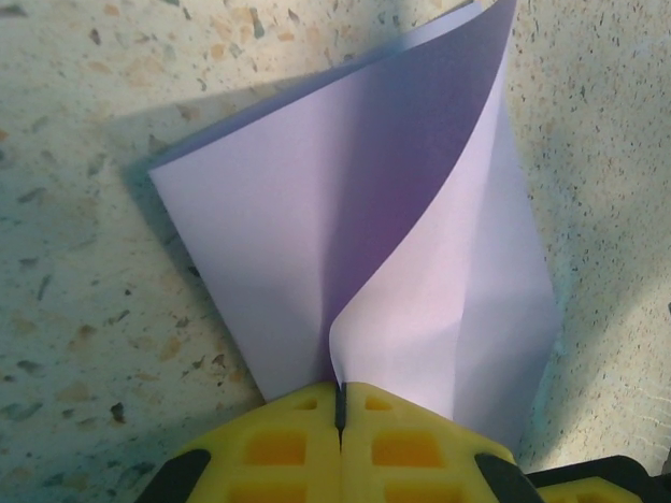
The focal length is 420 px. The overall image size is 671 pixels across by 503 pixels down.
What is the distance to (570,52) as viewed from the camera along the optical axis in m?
0.141

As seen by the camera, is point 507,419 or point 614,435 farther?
point 614,435

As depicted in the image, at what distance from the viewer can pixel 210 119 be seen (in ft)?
0.227

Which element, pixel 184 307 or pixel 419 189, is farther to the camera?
pixel 419 189

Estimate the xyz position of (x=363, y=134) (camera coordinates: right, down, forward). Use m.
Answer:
(0.006, -0.024, 0.087)

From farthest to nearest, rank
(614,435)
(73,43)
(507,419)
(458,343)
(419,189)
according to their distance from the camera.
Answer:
(614,435), (507,419), (458,343), (419,189), (73,43)

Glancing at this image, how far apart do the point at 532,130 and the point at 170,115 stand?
0.114 meters

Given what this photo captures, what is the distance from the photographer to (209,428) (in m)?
0.077

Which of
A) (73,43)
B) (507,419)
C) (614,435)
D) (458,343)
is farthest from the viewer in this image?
(614,435)

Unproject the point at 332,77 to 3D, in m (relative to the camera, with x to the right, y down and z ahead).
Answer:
(-0.001, -0.034, 0.083)

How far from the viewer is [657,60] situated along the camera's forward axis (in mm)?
194

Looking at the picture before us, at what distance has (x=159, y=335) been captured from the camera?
0.226ft

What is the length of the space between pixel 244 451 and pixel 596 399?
21.0 cm

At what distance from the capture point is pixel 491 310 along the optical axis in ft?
0.429

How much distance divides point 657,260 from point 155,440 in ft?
0.912

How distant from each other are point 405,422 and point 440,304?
4.8cm

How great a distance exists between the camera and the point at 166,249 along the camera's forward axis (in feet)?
0.222

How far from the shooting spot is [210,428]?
3.04 inches

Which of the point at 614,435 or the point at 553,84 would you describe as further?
the point at 614,435

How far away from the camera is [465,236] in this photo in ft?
0.381

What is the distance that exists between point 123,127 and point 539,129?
0.125 meters

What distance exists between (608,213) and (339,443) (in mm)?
175

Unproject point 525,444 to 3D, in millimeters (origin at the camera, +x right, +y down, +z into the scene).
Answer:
(75, 77, 165)
